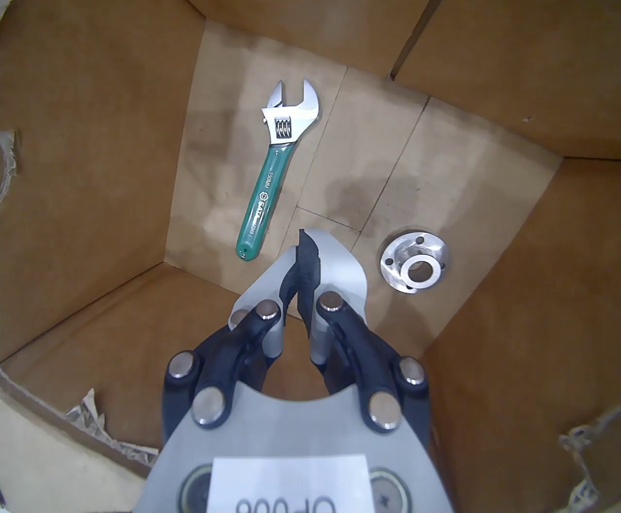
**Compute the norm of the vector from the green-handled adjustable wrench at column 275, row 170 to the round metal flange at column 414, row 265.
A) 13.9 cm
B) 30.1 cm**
A) 13.9 cm

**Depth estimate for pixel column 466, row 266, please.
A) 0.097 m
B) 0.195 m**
B) 0.195 m

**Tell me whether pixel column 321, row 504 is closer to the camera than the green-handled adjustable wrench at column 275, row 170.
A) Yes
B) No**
A) Yes

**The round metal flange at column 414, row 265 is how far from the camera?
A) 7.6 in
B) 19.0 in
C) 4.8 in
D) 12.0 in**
A) 7.6 in

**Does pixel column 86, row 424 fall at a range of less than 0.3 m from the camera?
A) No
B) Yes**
B) Yes

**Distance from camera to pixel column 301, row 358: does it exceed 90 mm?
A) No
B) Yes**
B) Yes

